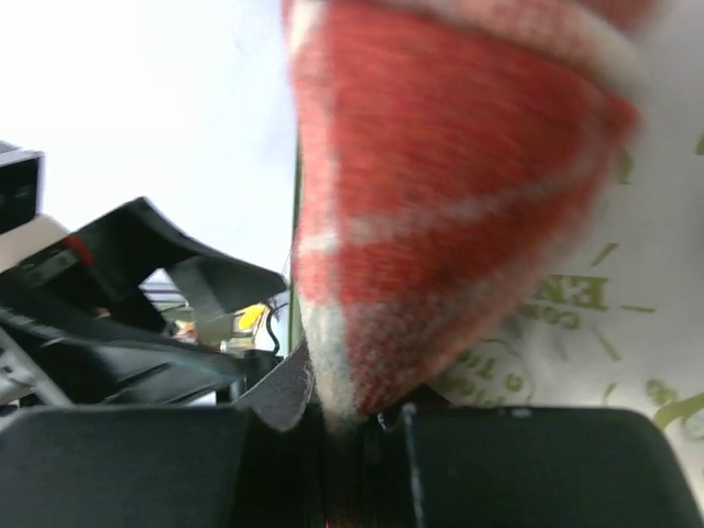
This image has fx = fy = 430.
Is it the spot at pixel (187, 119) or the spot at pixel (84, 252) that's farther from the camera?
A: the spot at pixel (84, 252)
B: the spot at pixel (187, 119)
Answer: B: the spot at pixel (187, 119)
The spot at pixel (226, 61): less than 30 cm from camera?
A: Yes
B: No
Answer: B: No
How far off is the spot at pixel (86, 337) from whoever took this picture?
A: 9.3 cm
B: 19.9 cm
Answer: B: 19.9 cm
